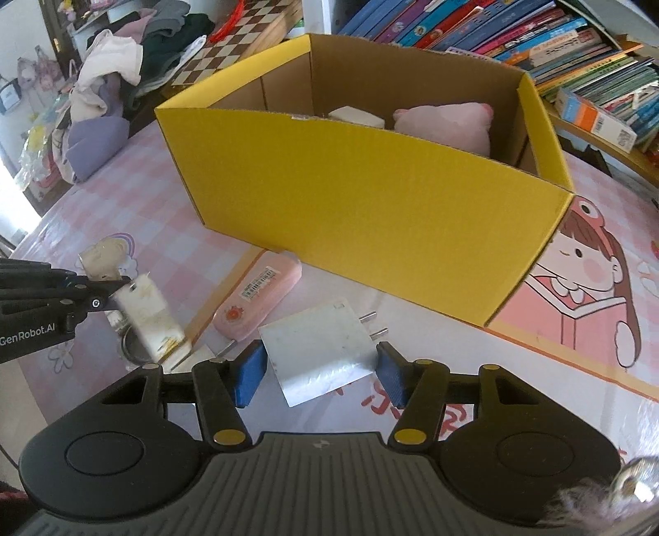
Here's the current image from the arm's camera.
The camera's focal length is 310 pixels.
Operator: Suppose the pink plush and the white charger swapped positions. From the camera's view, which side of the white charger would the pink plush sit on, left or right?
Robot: Left
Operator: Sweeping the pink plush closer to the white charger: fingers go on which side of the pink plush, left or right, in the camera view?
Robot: Right
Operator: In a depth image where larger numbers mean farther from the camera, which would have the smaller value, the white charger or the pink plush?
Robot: The white charger
